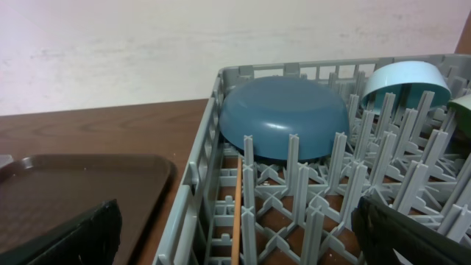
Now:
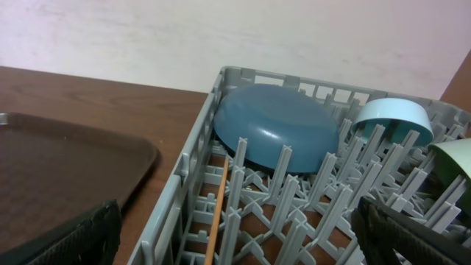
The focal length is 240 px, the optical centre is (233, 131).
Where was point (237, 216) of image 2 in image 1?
[250, 214]
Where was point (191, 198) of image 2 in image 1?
[208, 204]
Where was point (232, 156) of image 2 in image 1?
[243, 155]
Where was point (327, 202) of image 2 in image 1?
[347, 182]
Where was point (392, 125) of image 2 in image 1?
[404, 90]
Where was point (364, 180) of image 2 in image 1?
[381, 153]
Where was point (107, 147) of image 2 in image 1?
[124, 170]
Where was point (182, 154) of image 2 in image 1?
[189, 163]
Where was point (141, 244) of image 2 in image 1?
[159, 258]
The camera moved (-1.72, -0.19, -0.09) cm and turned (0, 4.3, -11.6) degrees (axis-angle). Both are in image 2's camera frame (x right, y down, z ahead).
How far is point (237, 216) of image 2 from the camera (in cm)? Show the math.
Same point in image 1: (250, 214)
Lens distortion: small
Corrected for the turn = (250, 214) rotated by (0, -4.3, 11.6) degrees = (215, 214)
Shift in x = 215 − 237 = -22 px
Pixels from centre = 215 − 233 = -18 px
Depth = (focal length × move right − pixels from centre × move ahead) ÷ shift = (240 × (-1.72) − (-18) × (-0.09)) ÷ (-22) = (-412.8 − 1.62) ÷ (-22) = -414.42 ÷ (-22) = 18.8 cm
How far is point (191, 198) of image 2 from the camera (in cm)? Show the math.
Same point in image 1: (208, 204)
Lens distortion: small
Corrected for the turn = (208, 204) rotated by (0, -4.3, 11.6) degrees = (175, 197)
Shift in x = 175 − 191 = -16 px
Pixels from centre = 175 − 233 = -58 px
Depth = (focal length × move right − pixels from centre × move ahead) ÷ shift = (240 × (-1.72) − (-58) × (-0.09)) ÷ (-16) = (-412.8 − 5.22) ÷ (-16) = -418.02 ÷ (-16) = 26.1 cm
